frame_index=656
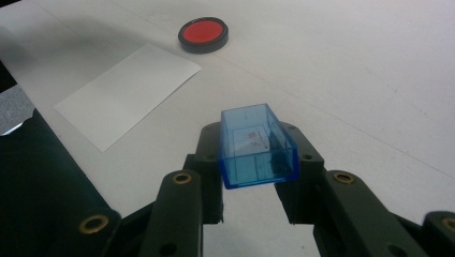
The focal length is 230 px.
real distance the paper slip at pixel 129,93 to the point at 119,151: 8.0 centimetres.
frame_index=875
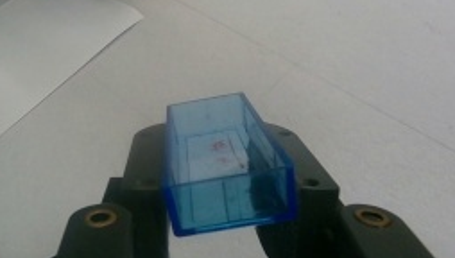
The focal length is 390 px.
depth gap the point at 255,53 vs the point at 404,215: 6.2 centimetres.
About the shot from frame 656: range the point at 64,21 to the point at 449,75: 54.7 centimetres.
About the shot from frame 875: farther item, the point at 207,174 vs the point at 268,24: The point at 268,24.
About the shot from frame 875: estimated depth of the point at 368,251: 6.5 centimetres.
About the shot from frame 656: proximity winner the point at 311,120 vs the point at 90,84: The point at 311,120.
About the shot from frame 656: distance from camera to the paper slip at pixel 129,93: 27.4 centimetres.
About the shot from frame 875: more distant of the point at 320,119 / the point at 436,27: The point at 436,27.
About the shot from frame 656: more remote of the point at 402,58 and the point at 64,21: The point at 64,21.
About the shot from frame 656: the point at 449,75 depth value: 24.8 centimetres.
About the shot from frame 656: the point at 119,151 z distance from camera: 22.7 centimetres.
